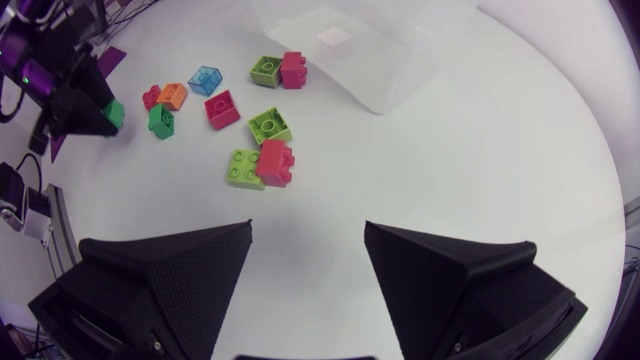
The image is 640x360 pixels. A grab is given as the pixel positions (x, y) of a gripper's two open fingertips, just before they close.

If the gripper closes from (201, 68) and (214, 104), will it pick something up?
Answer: Yes

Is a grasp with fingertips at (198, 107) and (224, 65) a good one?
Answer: Yes

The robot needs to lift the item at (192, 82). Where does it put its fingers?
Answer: [[189, 104], [228, 67]]

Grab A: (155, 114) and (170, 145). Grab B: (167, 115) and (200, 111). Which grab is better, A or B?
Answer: A

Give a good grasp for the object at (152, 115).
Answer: [[148, 134], [183, 118]]

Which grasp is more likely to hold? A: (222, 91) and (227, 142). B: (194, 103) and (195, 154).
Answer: A

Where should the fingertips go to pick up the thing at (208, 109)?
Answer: [[204, 125], [246, 103]]

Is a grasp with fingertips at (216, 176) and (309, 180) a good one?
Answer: Yes

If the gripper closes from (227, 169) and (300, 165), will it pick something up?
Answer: Yes

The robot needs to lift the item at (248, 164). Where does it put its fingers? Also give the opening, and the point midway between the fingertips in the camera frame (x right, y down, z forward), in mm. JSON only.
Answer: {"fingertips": [[222, 171], [305, 169]], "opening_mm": 81, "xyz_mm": [-45, 2, 204]}

